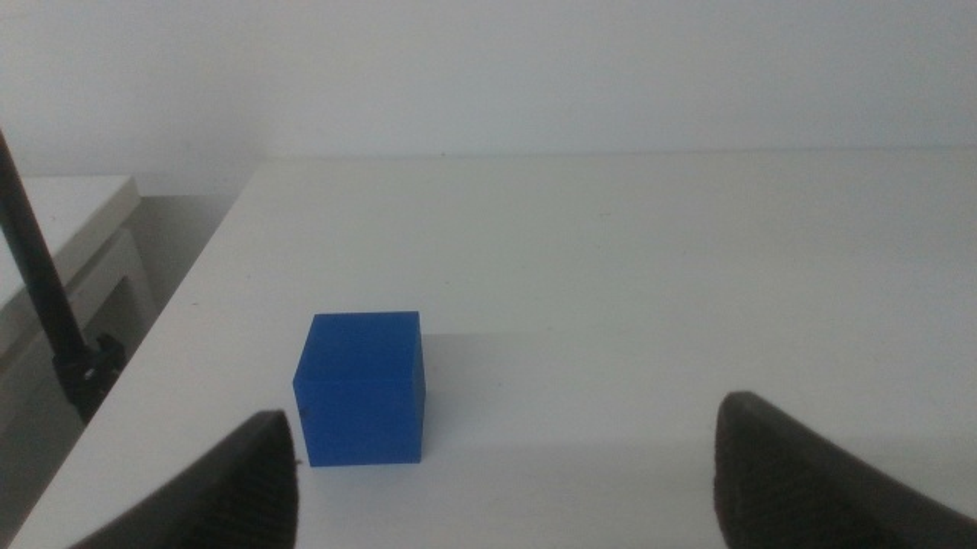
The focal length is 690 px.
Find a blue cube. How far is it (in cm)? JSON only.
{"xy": [362, 388], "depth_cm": 29.9}
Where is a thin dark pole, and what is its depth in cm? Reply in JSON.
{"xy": [37, 290], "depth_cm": 44.6}
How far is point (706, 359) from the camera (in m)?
0.379
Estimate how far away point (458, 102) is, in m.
0.608
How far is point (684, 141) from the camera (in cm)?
62.3
